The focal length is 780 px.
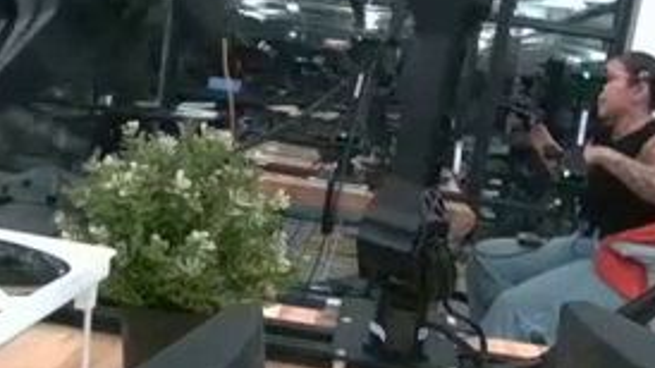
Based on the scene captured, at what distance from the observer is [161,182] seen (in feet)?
1.97

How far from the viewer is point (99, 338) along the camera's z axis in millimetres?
755

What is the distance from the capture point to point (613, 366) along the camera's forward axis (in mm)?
87

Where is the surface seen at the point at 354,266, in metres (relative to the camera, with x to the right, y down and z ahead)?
(0.029, 0.088, 0.817)

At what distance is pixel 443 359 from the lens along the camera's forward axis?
2.502 ft

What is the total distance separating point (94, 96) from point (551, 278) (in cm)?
218.9

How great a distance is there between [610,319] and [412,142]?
628 mm

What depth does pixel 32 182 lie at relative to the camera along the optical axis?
4488 mm

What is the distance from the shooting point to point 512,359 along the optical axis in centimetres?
80.2

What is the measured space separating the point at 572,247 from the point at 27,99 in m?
2.32

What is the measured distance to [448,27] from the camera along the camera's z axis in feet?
2.28

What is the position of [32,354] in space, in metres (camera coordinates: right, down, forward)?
(-0.266, 0.155, 0.699)

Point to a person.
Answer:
(627,156)

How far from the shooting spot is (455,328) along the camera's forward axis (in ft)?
2.60

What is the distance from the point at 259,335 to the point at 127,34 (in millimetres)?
342
